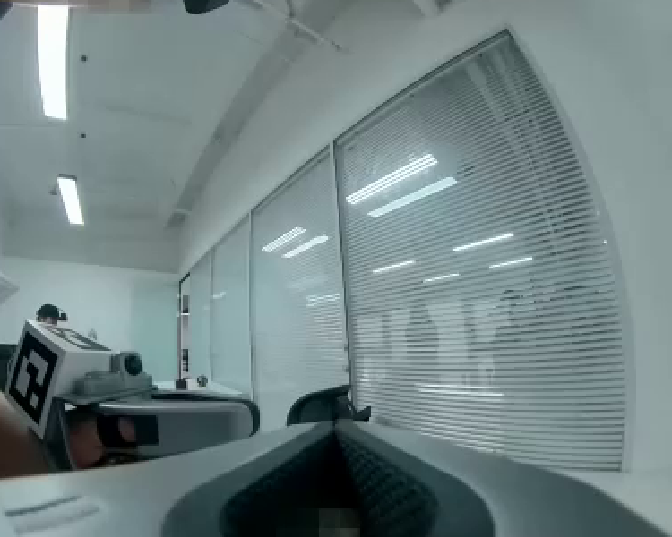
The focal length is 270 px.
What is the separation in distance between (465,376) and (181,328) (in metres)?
5.169

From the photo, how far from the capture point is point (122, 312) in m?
4.351

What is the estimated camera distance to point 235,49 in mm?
2173

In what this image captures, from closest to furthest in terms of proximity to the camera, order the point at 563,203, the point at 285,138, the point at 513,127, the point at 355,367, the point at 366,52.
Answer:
the point at 563,203 < the point at 513,127 < the point at 355,367 < the point at 366,52 < the point at 285,138

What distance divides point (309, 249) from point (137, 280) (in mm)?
4706

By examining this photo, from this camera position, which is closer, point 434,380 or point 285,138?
point 434,380

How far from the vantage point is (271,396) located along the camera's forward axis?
1967 mm

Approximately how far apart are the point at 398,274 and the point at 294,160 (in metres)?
1.412

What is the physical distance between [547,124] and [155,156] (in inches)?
174.36

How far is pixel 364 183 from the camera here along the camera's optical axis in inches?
59.18

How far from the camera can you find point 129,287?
4.543 m

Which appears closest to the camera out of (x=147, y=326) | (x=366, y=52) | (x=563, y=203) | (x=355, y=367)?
(x=563, y=203)

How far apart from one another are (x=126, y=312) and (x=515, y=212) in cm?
593.1

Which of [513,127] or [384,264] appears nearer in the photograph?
[513,127]

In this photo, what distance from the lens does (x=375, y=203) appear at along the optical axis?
141.5 centimetres

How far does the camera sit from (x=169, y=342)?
184.93 inches

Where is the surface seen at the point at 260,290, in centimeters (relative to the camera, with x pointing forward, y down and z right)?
(230.1, 19.2, -65.5)

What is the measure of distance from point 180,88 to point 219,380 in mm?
3407

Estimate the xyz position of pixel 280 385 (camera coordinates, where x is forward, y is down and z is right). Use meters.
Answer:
(1.890, 0.875, -0.416)

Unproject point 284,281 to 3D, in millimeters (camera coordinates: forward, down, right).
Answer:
(2017, 100, -392)

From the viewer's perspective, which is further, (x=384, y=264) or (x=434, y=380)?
(x=384, y=264)

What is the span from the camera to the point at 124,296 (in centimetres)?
444.1

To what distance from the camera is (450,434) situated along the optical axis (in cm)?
90.8
